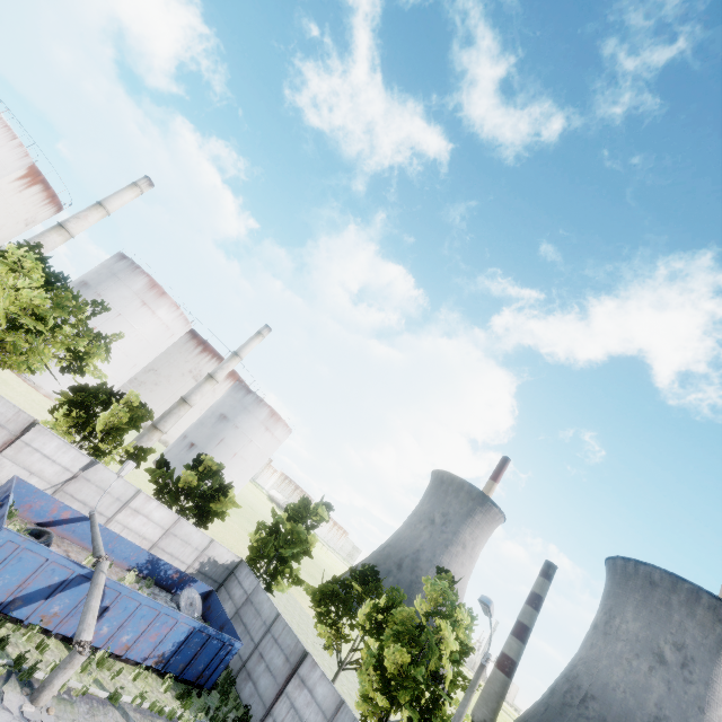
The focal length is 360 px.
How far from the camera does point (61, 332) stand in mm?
19625

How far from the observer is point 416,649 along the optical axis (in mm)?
18875

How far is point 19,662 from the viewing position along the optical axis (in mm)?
10633

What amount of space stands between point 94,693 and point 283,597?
123 feet

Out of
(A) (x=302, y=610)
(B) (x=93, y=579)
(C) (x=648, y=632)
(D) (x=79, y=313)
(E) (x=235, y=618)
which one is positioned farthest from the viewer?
(C) (x=648, y=632)

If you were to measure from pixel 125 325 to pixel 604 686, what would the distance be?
9576 centimetres

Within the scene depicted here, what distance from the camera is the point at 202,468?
25953 millimetres

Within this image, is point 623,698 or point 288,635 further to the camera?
point 623,698

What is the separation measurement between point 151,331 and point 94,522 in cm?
3530

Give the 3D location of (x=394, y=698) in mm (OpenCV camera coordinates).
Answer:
(1434, 14558, 15555)

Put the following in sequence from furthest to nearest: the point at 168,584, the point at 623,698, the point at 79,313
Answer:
the point at 623,698, the point at 79,313, the point at 168,584

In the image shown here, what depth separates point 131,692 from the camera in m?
13.2

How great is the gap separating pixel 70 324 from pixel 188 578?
16.1 metres

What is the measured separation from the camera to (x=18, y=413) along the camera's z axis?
16.5 metres

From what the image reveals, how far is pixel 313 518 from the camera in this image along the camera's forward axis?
93.3 feet

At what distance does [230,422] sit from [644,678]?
82.1 meters

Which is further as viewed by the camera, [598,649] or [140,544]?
[598,649]

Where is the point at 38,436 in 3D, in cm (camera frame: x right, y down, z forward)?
(-1503, 350, 1684)

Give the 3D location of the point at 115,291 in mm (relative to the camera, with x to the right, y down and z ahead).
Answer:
(-29354, -8300, 43188)

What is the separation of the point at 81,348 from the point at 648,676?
94.5 meters

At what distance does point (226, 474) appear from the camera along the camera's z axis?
177 ft

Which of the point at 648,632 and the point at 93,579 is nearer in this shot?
the point at 93,579

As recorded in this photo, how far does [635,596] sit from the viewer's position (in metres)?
70.8
